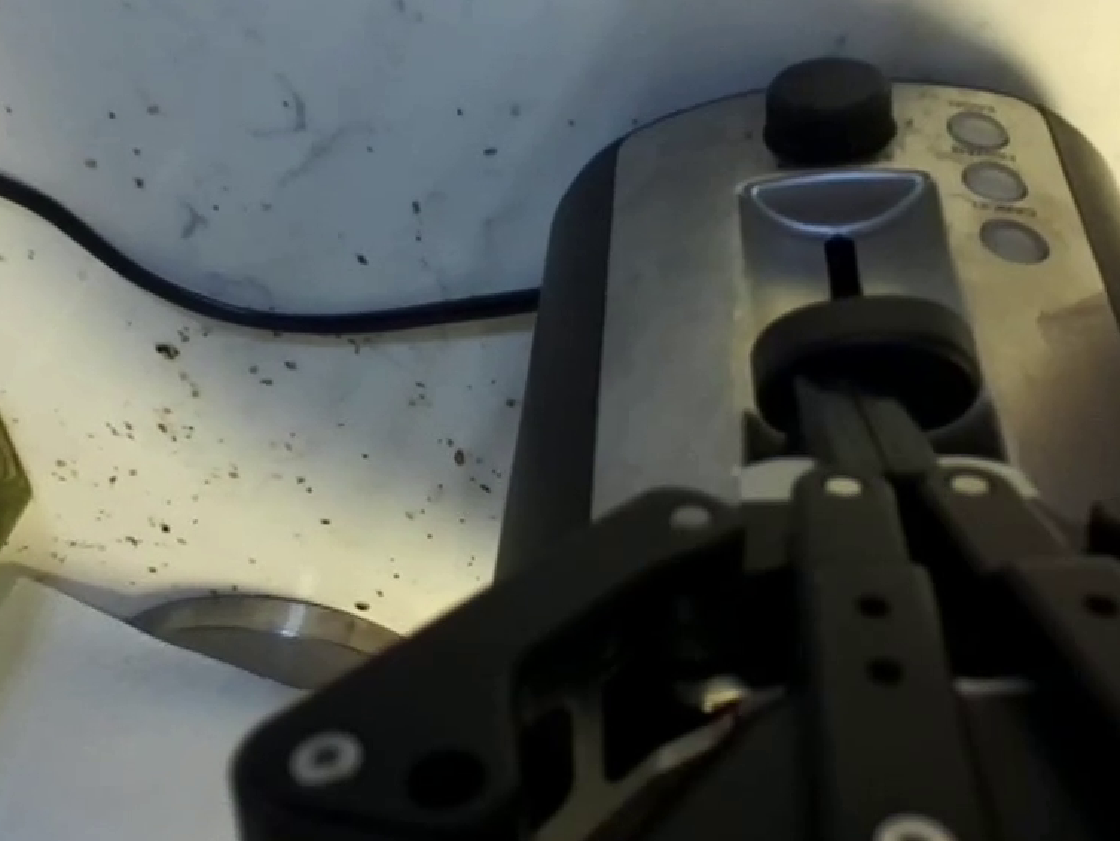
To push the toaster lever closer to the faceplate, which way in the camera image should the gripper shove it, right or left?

Left

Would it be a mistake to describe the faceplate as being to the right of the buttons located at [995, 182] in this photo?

Yes

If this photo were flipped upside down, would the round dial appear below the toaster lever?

Yes

